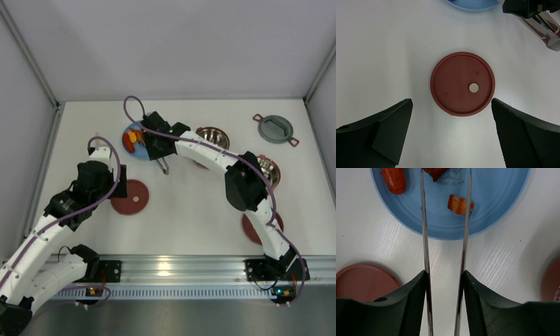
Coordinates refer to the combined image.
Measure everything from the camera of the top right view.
The dark-red lid located at (462, 83) and point (538, 123): which one is nearer to the camera?
Answer:
point (538, 123)
For this image, determine the depth of point (435, 74).
Answer:
approx. 31.1 centimeters
For my depth test, please say which of point (392, 122) and point (377, 65) is the farther object.
Answer:
point (377, 65)
From this vantage point, how far off is point (464, 109)?
Answer:
approx. 30.9 centimeters
How far back from the lens is point (389, 18)?
Answer:
approx. 32.1 centimeters
Give me the depth of point (360, 39).
Answer:
approx. 31.9 centimeters
Estimate the distance that separates point (392, 122) and point (464, 109).
Answer:
approx. 22.2 centimeters
